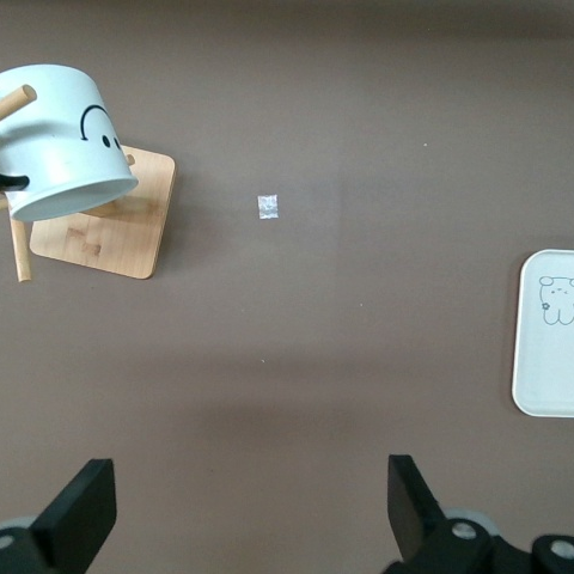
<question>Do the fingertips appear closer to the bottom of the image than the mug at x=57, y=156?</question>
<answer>Yes.</answer>
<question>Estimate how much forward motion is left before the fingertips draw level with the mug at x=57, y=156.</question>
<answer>I'd say 15.7 centimeters.</answer>
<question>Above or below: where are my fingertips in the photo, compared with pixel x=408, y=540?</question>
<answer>The fingertips appear above pixel x=408, y=540 in the photo.</answer>
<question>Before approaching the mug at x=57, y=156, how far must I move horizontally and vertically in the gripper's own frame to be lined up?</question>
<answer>Shift 14.1 centimeters left and 14.0 centimeters up.</answer>
